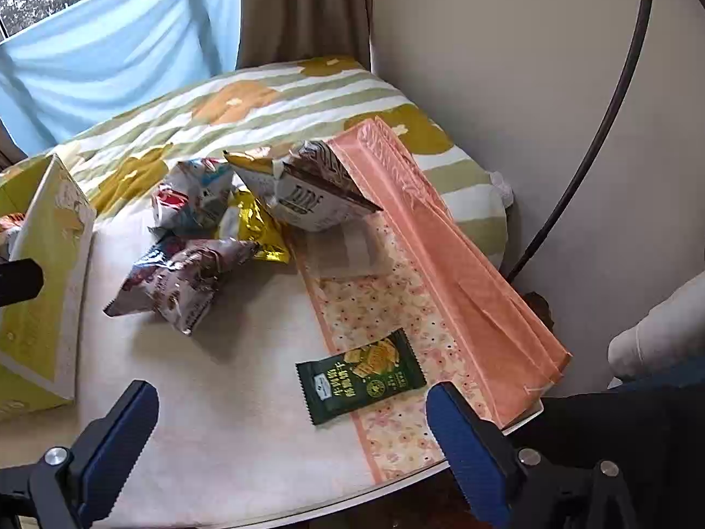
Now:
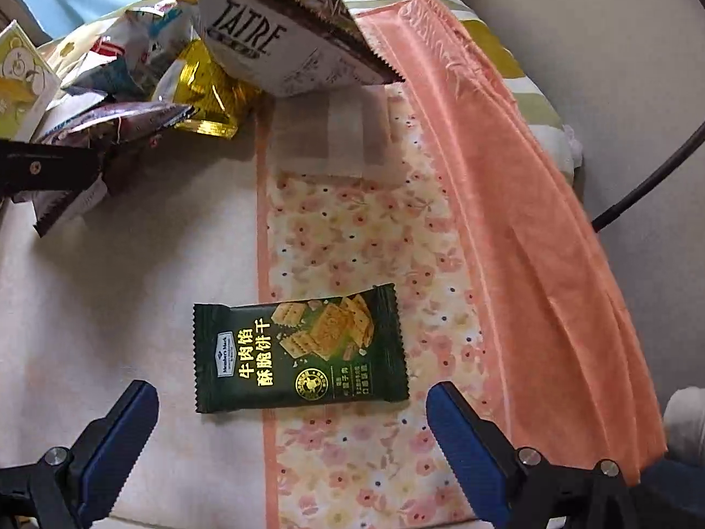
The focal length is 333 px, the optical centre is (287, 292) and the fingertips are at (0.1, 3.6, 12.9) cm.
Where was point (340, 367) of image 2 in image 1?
[388, 375]
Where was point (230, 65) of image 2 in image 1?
[286, 216]
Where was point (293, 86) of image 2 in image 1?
[322, 225]
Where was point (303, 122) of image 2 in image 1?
[329, 245]
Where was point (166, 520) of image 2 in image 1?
[309, 501]
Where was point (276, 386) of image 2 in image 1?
[357, 394]
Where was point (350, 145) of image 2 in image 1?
[360, 256]
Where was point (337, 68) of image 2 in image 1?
[346, 211]
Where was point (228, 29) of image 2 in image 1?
[294, 200]
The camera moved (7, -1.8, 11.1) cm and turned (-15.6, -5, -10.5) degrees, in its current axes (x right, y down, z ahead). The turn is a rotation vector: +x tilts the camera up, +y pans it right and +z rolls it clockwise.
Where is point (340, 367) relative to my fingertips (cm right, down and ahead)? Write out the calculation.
In image 1: (388, 375)
Lens distortion: too large to triangulate
Depth: about 13.9 cm
Right of the camera = (x - centre x) * depth / focal length = (340 - 287) * 13.9 / 333 = 2.2 cm
Down from the camera = (y - centre y) * depth / focal length = (367 - 292) * 13.9 / 333 = 3.1 cm
Offset = (right, down, depth) - fingertips = (2.2, 3.1, 13.9) - (0.1, 3.6, 12.9) = (2.1, -0.5, 1.0) cm
Would closing now pinch that exact spot? maybe
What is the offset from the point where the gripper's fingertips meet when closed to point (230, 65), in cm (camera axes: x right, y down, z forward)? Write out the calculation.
In image 1: (286, 216)
Lens distortion: too large to triangulate
Depth: about 14.1 cm
Right of the camera: about -3.0 cm
Down from the camera: about -11.7 cm
Offset = (right, down, depth) - fingertips = (-3.0, -11.7, 14.1) - (0.1, 3.6, 12.9) = (-3.1, -15.3, 1.2) cm
Would closing now pinch that exact spot? no
